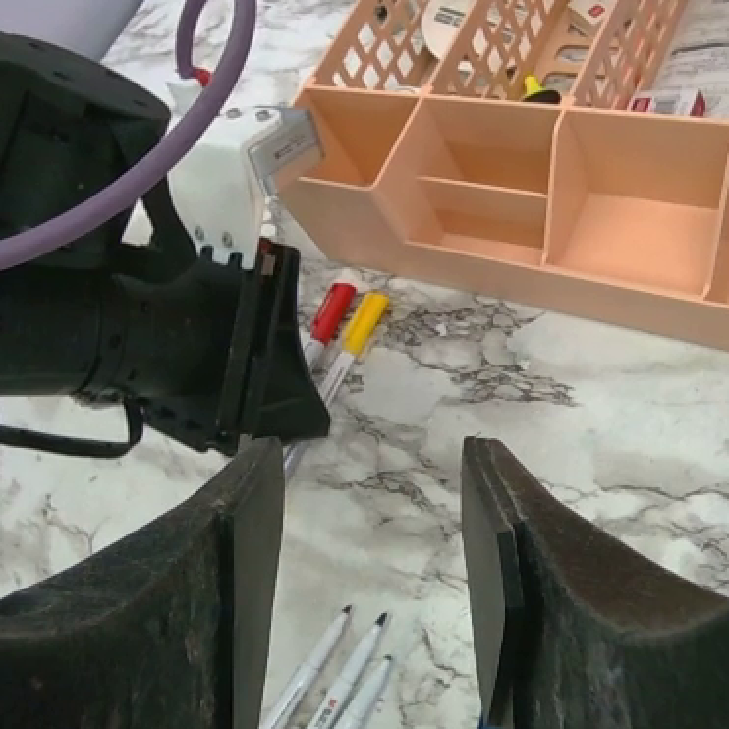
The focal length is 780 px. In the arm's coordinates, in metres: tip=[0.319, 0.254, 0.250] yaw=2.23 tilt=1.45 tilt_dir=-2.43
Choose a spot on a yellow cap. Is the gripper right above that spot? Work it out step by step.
Yellow cap: pixel (372, 305)
Spot straight below the gripper: (588, 665)
Offset right in the picture ≈ -0.095 m
Offset up in the picture ≈ 0.203 m
Picture right, in the arm's axes = (cos(yaw), sin(yaw)) = (cos(2.23), sin(2.23)) = (-0.612, 0.790)
Picture up, in the arm's axes = (-sin(yaw), cos(yaw)) = (-0.790, -0.612)
Move = offset right × picture right + offset up × picture up = -0.095 × (-0.612, 0.790) + 0.203 × (-0.790, -0.612) = (-0.102, -0.199) m
New position = tip + move = (0.319, 0.254) + (-0.102, -0.199) = (0.217, 0.055) m
Length of the move = √((-0.102)² + (-0.199)²) = 0.224 m
Lined up (within 0.02 m)? 0.224 ≥ 0.02, so no
